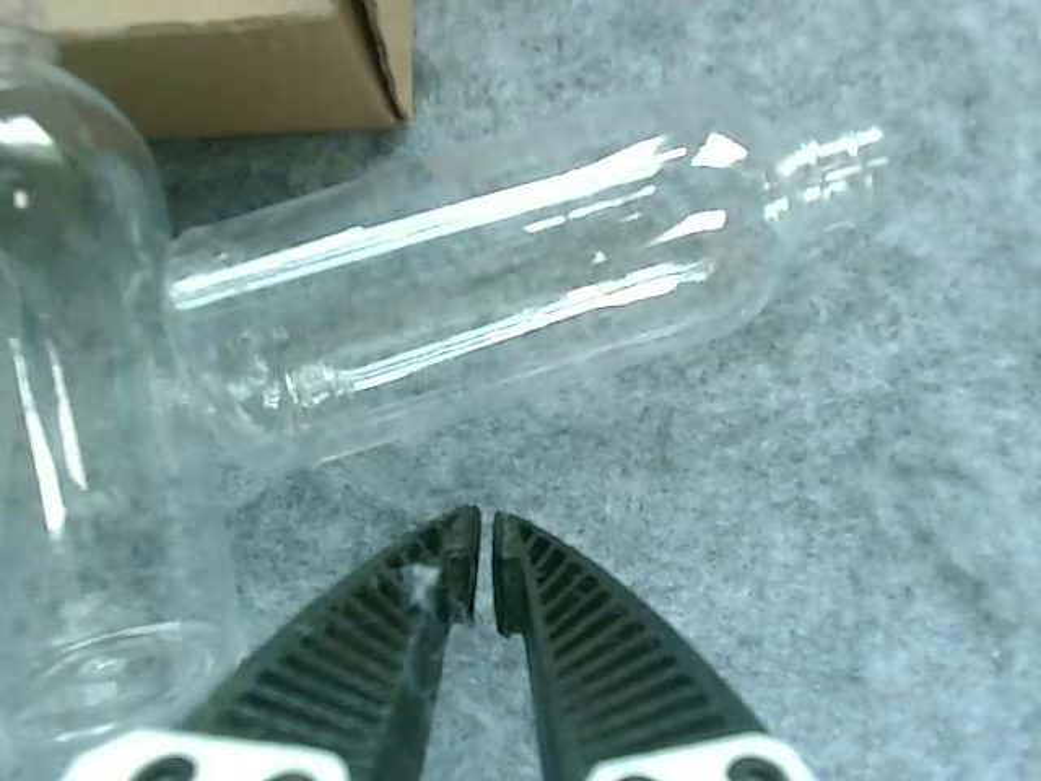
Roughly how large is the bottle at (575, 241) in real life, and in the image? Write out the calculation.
Physical span ≈ 14.2 cm
Edges: (182, 368), (882, 144)
Span in the image = √((882 - 182)² + (368 - 144)²) = 735 px
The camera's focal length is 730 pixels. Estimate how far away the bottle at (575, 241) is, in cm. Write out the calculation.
Distance from the camera = focal length · physical span / span in the image = 730 · 14.2 / 735 = 14.1 cm
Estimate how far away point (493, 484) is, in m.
0.137
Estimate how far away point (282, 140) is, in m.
0.148
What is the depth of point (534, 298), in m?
0.141
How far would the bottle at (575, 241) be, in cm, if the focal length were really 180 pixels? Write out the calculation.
Distance from the camera = focal length · physical span / span in the image = 180 · 14.2 / 735 = 3.5 cm
